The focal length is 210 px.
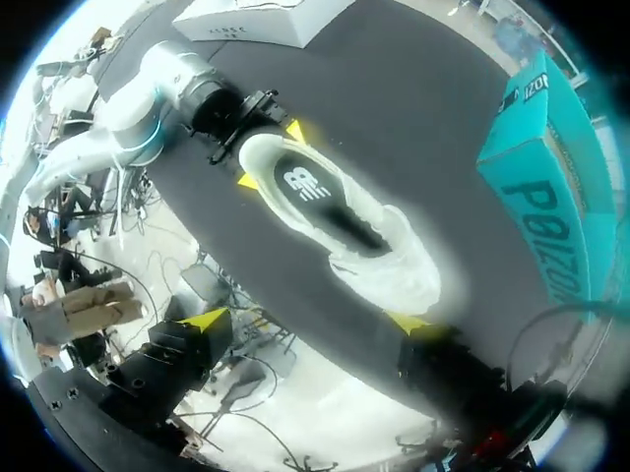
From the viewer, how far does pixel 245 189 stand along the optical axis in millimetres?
306

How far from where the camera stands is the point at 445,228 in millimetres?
252

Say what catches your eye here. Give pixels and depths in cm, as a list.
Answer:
- shoe [345,217]: 25.8 cm

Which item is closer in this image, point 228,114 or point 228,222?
point 228,114

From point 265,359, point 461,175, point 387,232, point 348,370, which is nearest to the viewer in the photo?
point 387,232

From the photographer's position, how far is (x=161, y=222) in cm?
129.2

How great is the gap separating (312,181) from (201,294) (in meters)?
0.911

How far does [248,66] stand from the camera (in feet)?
0.919

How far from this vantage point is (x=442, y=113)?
22.8cm

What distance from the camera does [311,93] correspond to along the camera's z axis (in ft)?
0.877

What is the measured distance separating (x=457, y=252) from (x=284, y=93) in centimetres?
36.4

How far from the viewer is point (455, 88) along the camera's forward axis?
0.213 m

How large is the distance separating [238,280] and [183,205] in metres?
0.179

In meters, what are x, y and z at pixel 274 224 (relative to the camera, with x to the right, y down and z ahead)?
(-0.050, -0.020, 0.303)

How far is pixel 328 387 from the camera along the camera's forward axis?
3.852 ft

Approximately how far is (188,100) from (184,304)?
102.0cm

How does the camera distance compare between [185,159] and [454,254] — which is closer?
[454,254]

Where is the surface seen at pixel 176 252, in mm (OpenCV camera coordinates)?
(-950, 101, 1284)
